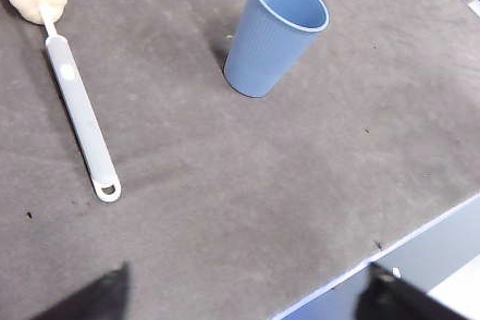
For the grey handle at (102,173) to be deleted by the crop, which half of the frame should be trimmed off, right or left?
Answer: left
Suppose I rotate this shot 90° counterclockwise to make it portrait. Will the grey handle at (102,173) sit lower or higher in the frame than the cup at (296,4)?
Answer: lower
